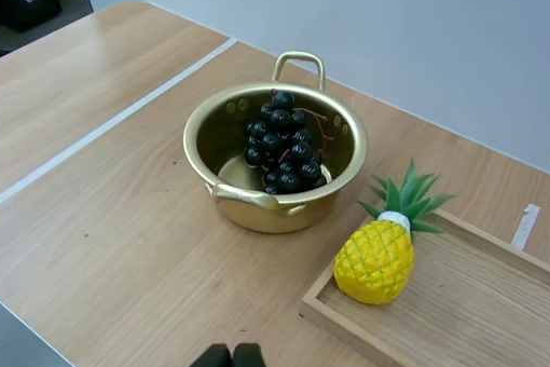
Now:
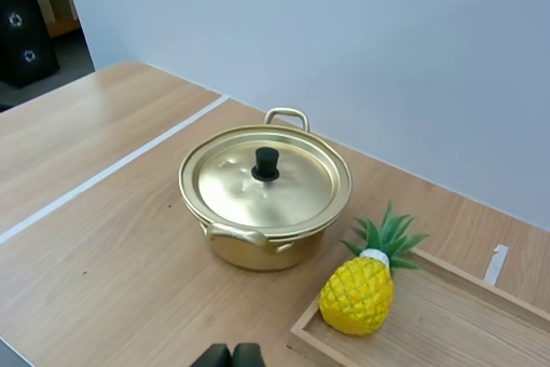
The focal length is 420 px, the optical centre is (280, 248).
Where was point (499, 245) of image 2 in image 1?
[530, 205]
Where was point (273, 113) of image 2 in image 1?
[285, 58]
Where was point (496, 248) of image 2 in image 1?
[526, 208]
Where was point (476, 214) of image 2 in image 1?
[505, 170]
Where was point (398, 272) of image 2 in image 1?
[419, 236]
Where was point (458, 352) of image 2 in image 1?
[481, 322]
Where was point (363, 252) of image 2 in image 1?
[382, 214]
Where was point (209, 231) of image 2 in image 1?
[214, 193]
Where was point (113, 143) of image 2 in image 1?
[114, 93]
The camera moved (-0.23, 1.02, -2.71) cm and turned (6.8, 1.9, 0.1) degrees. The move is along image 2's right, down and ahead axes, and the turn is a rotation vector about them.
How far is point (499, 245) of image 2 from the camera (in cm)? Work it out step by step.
In image 1: (530, 205)
Lens distortion: small
Corrected for the turn = (530, 205) rotated by (-6.8, -1.9, -0.1) degrees = (510, 255)
Parallax in x = 510 - 499 = 11 px
Pixels from centre = 510 - 280 = 230 px
Depth = (focal length · move right - pixels from centre · move ahead) / parallax = (420 · (-0.23) - 230 · (-2.71)) / 11 = (-96.6 - (-623.3)) / 11 = 526.7 / 11 = 47.9 cm
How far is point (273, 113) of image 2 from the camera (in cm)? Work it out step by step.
In image 1: (285, 58)
Lens distortion: small
Corrected for the turn = (285, 58) rotated by (-6.8, -1.9, -0.1) degrees = (271, 115)
Parallax in x = 271 - 273 = -2 px, too small to triangulate
Depth by eye ≈ 47.5 cm
